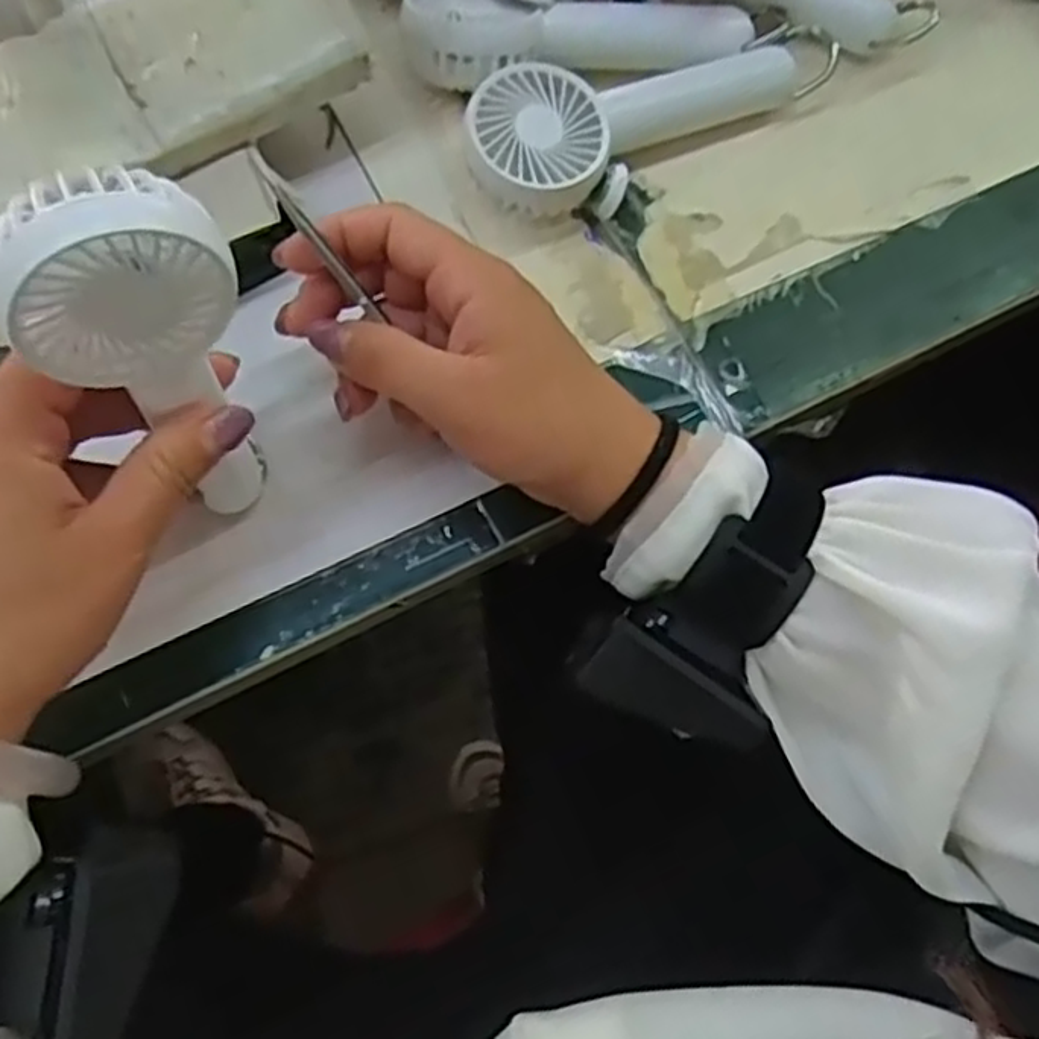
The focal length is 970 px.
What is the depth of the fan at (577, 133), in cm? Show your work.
Edge pixels: (464, 122), (789, 99)
Physical size ≈ 13.5 cm
Size in the image = sqrt((789 - 464)^2 + (122 - 99)^2) = 326 px
Distance from the camera = focal length * physical size / size in the image = 970 * 13.5 / 326 = 40.2 cm
